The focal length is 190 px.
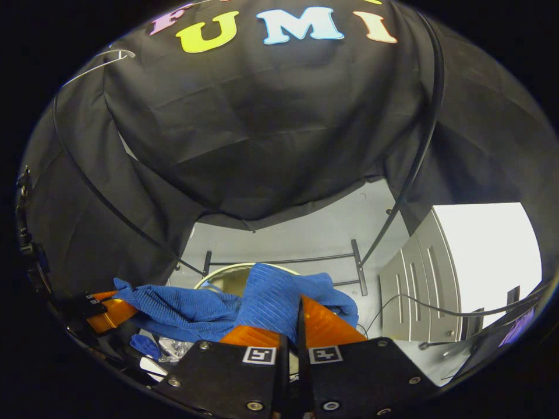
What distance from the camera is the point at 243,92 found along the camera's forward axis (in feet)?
2.08

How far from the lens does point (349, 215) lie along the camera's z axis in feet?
3.10

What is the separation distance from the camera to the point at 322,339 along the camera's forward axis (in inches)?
2.85

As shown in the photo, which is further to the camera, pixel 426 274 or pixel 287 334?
pixel 426 274

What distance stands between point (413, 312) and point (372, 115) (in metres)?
0.94

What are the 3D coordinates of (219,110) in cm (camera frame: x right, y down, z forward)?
(-27.2, -49.1, 68.3)

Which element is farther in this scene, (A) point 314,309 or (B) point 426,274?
(B) point 426,274

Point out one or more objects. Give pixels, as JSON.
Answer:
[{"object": "hangers", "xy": [94, 67]}]

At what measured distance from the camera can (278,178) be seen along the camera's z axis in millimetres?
903

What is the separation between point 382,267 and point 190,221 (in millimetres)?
1097

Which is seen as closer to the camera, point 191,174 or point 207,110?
point 207,110

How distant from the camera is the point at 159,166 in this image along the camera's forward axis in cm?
81.4

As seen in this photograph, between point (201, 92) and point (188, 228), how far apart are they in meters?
0.87

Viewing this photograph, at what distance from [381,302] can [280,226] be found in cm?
65.3

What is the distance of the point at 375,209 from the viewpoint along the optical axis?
0.94m

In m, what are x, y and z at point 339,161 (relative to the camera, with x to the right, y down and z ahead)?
(0.300, -0.279, 0.885)

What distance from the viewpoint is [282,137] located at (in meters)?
0.77

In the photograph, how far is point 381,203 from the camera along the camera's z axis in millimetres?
960
